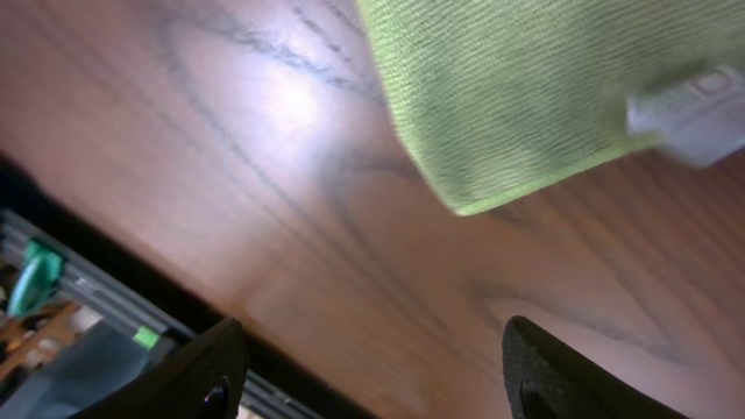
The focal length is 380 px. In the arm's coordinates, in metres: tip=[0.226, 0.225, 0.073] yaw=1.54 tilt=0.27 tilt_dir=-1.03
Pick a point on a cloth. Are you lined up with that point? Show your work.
Cloth: at (510, 73)
Where the gripper would land: (414, 183)
Gap right in the image ≈ 0.030 m
Gap up in the image ≈ 0.050 m
Image right, in the arm's axes = (cos(yaw), sin(yaw)) = (cos(1.54), sin(1.54)) = (0.031, 1.000)
Image up, in the arm's axes = (-sin(yaw), cos(yaw)) = (-1.000, 0.031)
Move = gap right · image right + gap up · image up = 0.030 · (0.031, 1.000) + 0.050 · (-1.000, 0.031) = (-0.049, 0.032) m
Target = tip + move = (0.226, 0.225) + (-0.049, 0.032) = (0.177, 0.257) m
Distance to move = √((-0.049)² + 0.032²) = 0.059 m
Lined up (within 0.02 m)? 0.059 ≥ 0.02, so no
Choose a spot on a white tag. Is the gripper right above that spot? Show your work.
White tag: at (694, 114)
Where the gripper would land: (414, 183)
Gap right in the image ≈ 0.090 m
Gap up in the image ≈ 0.041 m
Image right, in the arm's axes = (cos(yaw), sin(yaw)) = (cos(1.54), sin(1.54)) = (0.031, 1.000)
Image up, in the arm's axes = (-sin(yaw), cos(yaw)) = (-1.000, 0.031)
Move = gap right · image right + gap up · image up = 0.090 · (0.031, 1.000) + 0.041 · (-1.000, 0.031) = (-0.038, 0.091) m
Target = tip + move = (0.226, 0.225) + (-0.038, 0.091) = (0.188, 0.316) m
Distance to move = √((-0.038)² + 0.091²) = 0.099 m
Lined up (within 0.02 m)? 0.099 ≥ 0.02, so no
